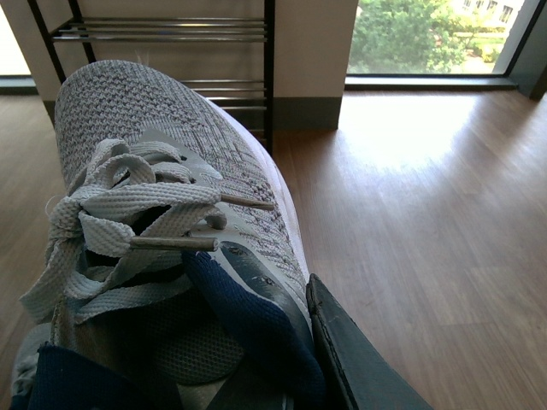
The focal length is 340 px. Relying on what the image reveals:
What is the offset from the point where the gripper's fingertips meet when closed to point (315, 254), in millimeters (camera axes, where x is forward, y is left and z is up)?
(634, -83, -76)

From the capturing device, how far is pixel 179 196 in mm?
84

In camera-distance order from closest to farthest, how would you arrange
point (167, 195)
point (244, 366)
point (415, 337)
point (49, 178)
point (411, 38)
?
point (244, 366)
point (167, 195)
point (415, 337)
point (49, 178)
point (411, 38)

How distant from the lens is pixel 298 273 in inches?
4.05

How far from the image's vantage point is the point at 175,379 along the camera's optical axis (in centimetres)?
9.5

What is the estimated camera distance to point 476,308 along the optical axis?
651 mm

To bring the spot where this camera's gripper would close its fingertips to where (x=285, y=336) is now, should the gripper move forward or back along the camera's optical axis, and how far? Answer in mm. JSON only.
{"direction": "back", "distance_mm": 33}

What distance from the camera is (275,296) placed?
7.5 centimetres

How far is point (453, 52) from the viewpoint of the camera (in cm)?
143.6

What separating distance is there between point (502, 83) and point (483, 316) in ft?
4.190

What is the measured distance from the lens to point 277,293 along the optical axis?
7.7 centimetres

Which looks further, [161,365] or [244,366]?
[161,365]

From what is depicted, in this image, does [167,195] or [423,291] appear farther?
[423,291]

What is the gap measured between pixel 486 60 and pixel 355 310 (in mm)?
1406

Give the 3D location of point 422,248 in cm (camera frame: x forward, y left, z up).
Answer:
(76.2, -33.5, -8.8)

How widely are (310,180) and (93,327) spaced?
0.861 m

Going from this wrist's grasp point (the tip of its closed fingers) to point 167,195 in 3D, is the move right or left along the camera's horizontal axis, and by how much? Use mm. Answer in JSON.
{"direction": "left", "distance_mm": 34}

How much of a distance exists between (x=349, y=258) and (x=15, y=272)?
679mm

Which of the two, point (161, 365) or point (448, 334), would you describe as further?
point (448, 334)

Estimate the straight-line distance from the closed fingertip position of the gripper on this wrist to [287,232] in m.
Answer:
0.029

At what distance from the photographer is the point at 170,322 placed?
0.306 feet

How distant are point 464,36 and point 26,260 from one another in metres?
1.688

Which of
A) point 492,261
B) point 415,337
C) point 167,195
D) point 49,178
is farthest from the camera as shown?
point 49,178

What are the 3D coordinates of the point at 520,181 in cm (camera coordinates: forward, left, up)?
(97.8, -71.6, 8.0)

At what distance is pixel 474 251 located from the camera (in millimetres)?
761

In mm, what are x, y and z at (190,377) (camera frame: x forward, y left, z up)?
(94, 23, -47)

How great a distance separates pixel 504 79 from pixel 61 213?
1.866 meters
